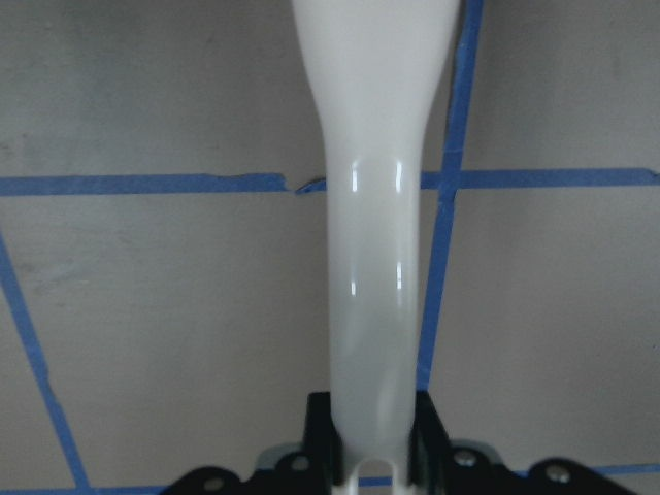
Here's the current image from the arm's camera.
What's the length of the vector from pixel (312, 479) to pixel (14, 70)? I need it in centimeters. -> 21.6cm
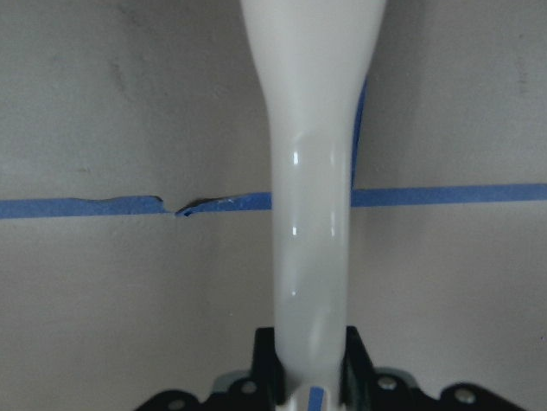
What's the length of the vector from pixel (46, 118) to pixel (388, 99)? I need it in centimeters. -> 13.9cm
